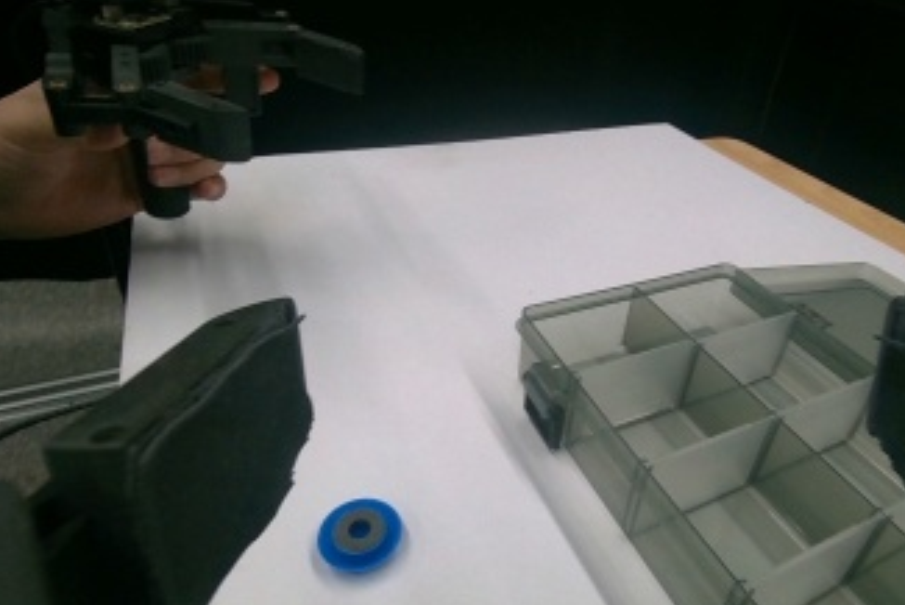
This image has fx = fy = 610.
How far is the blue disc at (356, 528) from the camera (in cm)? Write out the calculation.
Actual span: about 2.5 cm
Edge pixels: (345, 506), (375, 566)
Span in the image = sqrt((375 - 345)^2 + (566 - 506)^2) = 67 px
Depth = focal length * actual span / span in the image = 610 * 2.5 / 67 = 22.8 cm
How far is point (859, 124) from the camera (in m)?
1.35
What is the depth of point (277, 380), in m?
0.08
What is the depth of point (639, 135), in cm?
62.0
